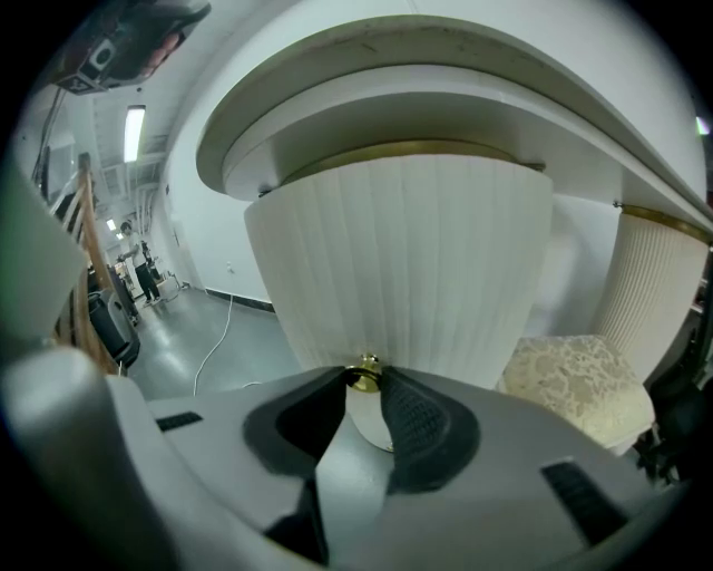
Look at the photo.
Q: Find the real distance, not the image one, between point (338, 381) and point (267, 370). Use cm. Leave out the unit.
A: 93.7
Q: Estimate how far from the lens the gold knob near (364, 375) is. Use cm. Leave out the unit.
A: 10.5
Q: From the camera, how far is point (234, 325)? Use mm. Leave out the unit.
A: 1146
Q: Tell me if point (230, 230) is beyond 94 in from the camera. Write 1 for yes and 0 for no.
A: 0
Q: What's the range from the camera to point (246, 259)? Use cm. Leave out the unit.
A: 117.8
